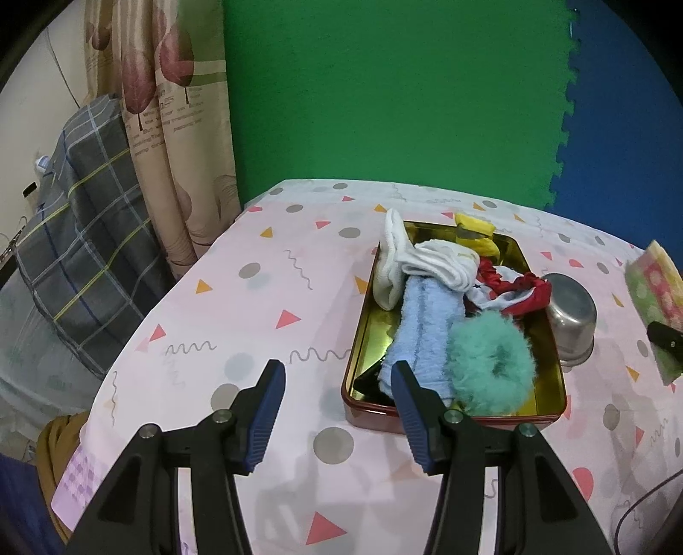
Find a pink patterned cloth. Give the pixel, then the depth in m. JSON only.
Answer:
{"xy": [265, 290], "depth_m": 0.312}

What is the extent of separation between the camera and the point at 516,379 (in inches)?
5.87

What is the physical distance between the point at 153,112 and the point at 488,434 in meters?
0.569

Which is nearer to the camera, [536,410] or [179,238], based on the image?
[536,410]

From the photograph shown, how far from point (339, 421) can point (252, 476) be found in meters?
0.086

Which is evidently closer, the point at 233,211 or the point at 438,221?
the point at 438,221

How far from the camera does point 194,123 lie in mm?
342

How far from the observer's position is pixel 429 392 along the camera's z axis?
0.091 m

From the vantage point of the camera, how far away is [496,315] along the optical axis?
17.7 centimetres

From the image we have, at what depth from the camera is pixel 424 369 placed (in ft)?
0.551

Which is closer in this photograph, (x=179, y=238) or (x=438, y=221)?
(x=438, y=221)

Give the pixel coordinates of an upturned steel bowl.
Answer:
[570, 316]

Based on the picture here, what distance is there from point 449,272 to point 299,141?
19.75 inches

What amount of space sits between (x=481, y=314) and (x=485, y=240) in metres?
0.124

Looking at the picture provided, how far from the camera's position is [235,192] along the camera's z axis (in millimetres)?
591

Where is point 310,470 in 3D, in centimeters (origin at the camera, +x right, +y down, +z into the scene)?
(-2.0, 13.4, 16.7)

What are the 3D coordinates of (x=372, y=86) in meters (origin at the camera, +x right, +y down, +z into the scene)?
(0.071, -0.418, 0.403)

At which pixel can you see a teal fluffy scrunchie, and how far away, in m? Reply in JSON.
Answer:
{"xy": [491, 363], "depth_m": 0.157}

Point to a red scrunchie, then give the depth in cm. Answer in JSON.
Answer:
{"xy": [521, 290], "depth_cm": 18.8}

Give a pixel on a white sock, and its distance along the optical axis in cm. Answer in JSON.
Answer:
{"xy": [410, 261], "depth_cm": 23.0}

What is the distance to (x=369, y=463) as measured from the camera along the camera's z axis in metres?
0.168

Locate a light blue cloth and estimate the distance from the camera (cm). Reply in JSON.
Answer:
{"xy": [423, 329], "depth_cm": 18.5}

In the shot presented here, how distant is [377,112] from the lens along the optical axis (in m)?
0.439
